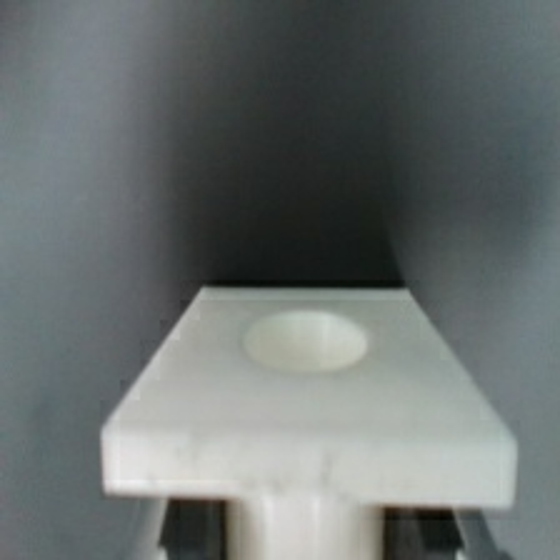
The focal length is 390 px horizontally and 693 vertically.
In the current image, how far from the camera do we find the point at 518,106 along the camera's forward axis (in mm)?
93

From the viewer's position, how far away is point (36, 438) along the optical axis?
0.127 metres

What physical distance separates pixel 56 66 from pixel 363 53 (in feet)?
0.243

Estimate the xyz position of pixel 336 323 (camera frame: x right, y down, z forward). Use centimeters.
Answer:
(1.1, 0.6, 8.3)

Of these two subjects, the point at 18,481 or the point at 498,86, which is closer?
the point at 498,86

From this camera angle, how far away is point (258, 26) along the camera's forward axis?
92 mm

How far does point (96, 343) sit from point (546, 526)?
0.465 feet

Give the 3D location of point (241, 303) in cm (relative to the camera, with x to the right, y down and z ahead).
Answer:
(-1.0, 0.4, 9.0)

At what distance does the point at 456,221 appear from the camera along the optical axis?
10.1 cm

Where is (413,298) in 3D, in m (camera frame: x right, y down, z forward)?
(0.035, 0.004, 0.107)

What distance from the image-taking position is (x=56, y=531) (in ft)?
0.451

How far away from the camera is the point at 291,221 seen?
0.340 feet

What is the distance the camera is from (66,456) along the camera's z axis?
0.128m

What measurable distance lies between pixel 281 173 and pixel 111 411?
69 millimetres

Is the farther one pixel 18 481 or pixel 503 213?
pixel 18 481

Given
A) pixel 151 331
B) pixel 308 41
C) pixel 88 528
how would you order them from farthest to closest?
1. pixel 88 528
2. pixel 151 331
3. pixel 308 41

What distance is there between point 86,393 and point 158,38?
0.218ft

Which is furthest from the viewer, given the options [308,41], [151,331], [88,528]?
[88,528]

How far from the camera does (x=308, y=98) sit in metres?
0.095

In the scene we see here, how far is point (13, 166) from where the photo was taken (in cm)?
10.4

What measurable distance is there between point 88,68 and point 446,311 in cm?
9.8

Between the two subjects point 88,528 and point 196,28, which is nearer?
point 196,28

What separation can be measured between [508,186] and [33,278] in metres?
0.128
